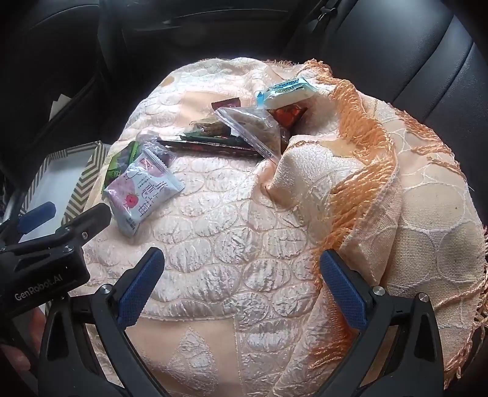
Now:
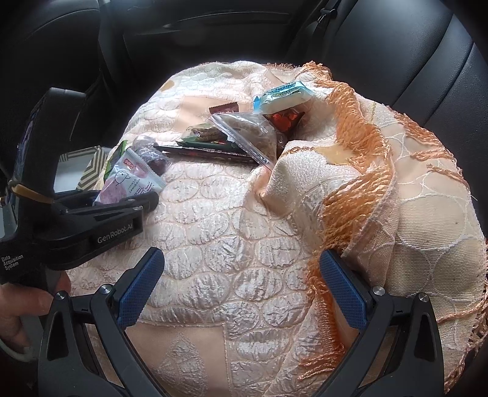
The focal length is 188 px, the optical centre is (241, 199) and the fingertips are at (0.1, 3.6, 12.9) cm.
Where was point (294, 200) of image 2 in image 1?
[301, 192]
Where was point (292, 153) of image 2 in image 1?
[298, 146]
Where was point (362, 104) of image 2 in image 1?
[364, 101]
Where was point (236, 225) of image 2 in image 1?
[244, 216]
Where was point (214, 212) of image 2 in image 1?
[221, 204]
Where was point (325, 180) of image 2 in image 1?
[333, 171]
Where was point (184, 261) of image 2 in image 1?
[192, 254]
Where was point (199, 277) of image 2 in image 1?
[209, 269]
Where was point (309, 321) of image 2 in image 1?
[318, 310]
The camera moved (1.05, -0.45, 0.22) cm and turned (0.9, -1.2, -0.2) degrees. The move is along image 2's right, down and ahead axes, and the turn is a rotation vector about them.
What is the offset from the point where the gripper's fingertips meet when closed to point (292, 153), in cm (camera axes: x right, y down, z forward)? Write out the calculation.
In image 1: (298, 146)
Lens distortion: too large to triangulate
Estimated depth ≈ 16.4 cm
Right of the camera ≈ 4.7 cm
Down from the camera ≈ -4.2 cm
Offset = (right, down, depth) - fingertips = (4.7, -4.2, 16.4) - (0.1, 3.6, 12.9) = (4.6, -7.8, 3.5) cm
Would the fingertips close on that exact spot? no
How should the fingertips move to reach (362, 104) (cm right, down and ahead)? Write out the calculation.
In image 1: (364, 101)
Lens distortion: too large to triangulate
Estimated depth ≈ 14.9 cm
Right of the camera ≈ 12.7 cm
Down from the camera ≈ -10.0 cm
Offset = (right, down, depth) - fingertips = (12.7, -10.0, 14.9) - (0.1, 3.6, 12.9) = (12.6, -13.6, 2.0) cm
Would the fingertips close on that exact spot? no
